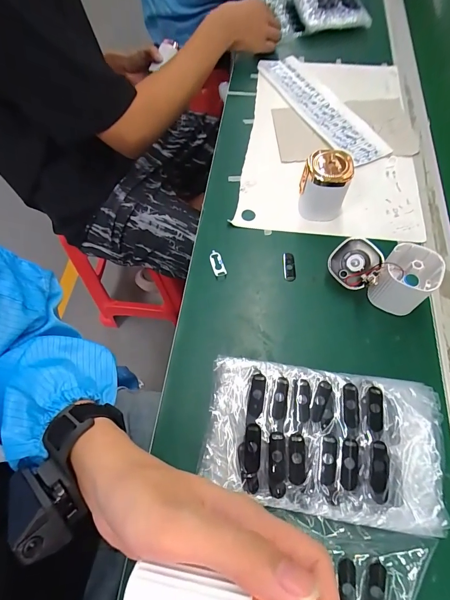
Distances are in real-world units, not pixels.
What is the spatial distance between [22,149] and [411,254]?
26.25 inches

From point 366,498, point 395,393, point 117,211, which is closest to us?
point 366,498

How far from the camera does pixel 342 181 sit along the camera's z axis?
392 mm

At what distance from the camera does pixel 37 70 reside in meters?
0.435

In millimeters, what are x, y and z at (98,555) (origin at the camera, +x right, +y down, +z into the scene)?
(-155, 313, 401)

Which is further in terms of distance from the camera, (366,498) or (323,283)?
(323,283)

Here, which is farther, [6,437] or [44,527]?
[6,437]

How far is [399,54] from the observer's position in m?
0.620

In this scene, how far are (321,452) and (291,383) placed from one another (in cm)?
6.5

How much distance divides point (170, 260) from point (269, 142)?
0.308 metres

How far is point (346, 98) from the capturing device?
0.552m

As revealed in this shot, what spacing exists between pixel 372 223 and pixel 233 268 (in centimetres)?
19.8

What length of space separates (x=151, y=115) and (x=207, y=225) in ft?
0.796

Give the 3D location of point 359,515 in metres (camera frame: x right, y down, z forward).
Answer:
(0.114, 0.184, 0.279)

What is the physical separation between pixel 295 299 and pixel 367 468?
0.625 ft

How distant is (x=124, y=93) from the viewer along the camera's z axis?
18.84 inches

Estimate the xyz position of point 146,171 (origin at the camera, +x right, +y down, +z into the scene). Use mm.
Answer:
(-175, -283, 725)

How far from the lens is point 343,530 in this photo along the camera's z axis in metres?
0.284

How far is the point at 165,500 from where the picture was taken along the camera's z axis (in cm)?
16.7

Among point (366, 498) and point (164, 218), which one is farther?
point (164, 218)

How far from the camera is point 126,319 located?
1.224 m

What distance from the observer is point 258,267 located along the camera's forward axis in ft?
1.387

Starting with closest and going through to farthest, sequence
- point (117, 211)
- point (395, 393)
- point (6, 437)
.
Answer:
point (6, 437)
point (395, 393)
point (117, 211)
